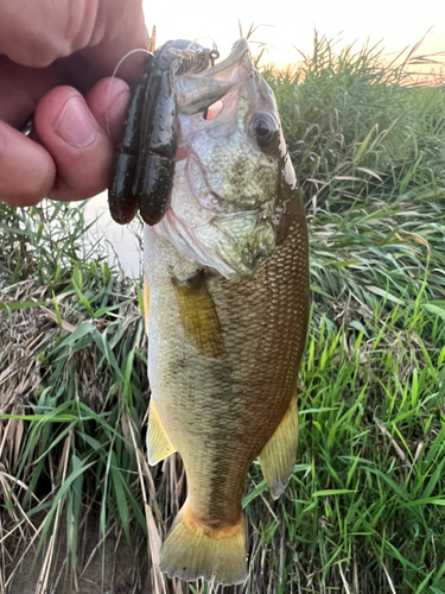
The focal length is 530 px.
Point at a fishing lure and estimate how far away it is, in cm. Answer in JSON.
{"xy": [153, 134], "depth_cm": 15.5}
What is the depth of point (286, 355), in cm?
19.8
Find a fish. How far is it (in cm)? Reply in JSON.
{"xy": [224, 310], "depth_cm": 19.2}
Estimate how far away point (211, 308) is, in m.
0.192
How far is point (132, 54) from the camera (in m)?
0.178
